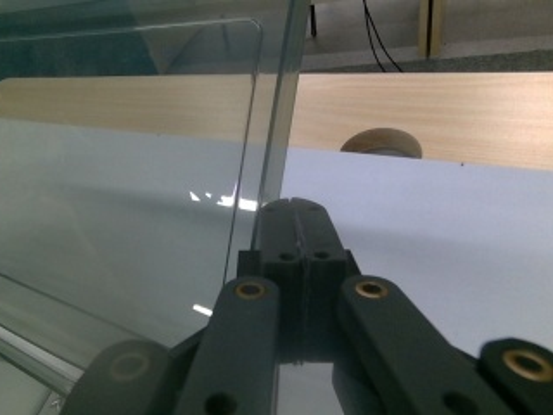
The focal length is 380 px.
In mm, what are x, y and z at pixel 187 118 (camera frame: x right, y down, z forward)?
(-36, -36, 150)

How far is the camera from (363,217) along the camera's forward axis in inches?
7.29

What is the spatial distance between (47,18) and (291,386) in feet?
0.650

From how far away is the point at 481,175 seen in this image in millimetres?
183

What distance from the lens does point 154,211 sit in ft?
0.504

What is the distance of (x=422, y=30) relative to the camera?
4.154ft

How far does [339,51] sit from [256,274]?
1.588 m

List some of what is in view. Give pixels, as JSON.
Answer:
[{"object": "clear plastic lid", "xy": [106, 192]}]

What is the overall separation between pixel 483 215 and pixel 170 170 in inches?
5.39

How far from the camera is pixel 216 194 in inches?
5.44

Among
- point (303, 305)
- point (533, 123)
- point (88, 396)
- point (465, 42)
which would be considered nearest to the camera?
point (88, 396)

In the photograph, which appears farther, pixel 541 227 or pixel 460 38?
pixel 460 38

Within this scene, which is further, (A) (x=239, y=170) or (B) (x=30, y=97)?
(B) (x=30, y=97)

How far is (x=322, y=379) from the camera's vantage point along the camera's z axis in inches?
5.68

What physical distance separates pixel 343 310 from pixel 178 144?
0.106m

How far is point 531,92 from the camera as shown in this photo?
9.33 inches

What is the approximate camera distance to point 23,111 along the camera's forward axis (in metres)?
0.175

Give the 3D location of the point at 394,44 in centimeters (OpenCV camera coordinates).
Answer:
(44.6, -61.8, 143.9)
